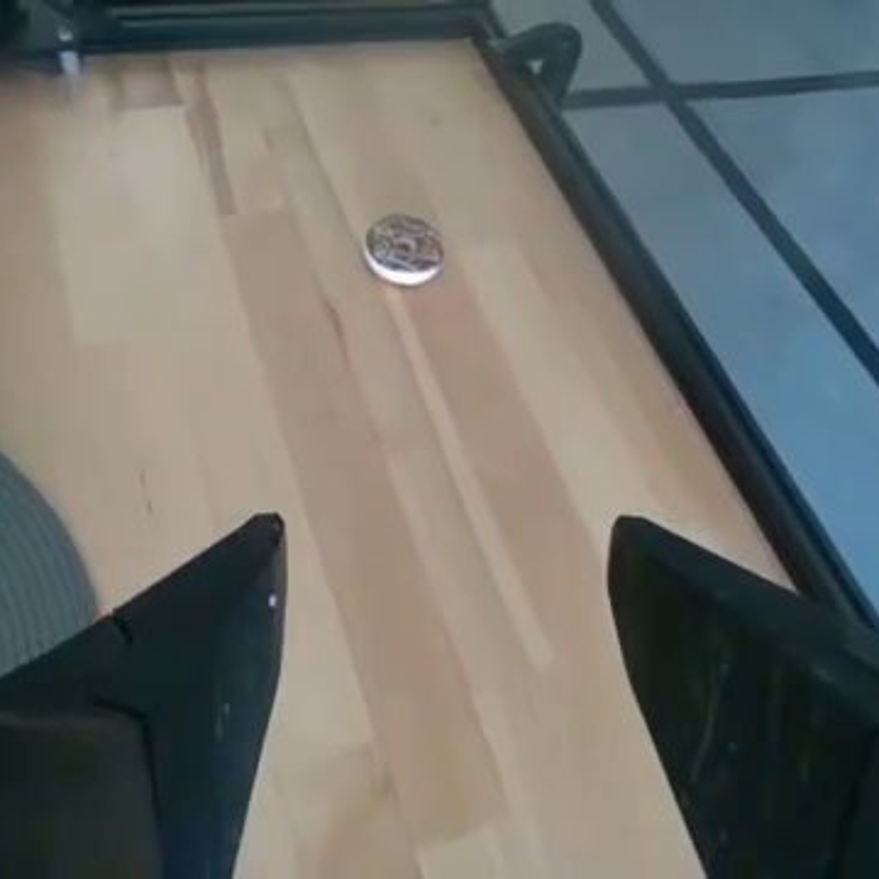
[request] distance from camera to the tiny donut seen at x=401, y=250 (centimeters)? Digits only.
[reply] 49.0
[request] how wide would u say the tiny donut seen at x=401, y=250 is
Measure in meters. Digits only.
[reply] 0.052
